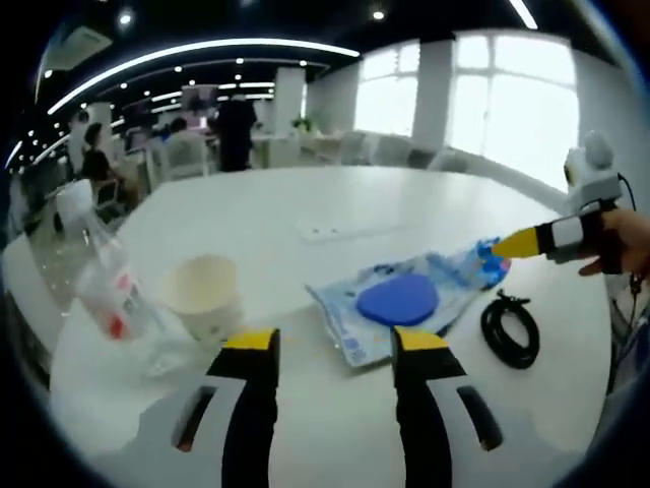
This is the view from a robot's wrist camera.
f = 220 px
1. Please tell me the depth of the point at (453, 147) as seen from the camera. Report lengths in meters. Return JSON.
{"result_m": 2.32}
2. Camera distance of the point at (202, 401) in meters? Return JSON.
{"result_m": 0.04}
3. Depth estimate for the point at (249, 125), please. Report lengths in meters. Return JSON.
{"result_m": 2.08}
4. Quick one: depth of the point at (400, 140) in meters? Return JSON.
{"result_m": 2.25}
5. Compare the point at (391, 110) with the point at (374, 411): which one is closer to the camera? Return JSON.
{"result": "point at (374, 411)"}
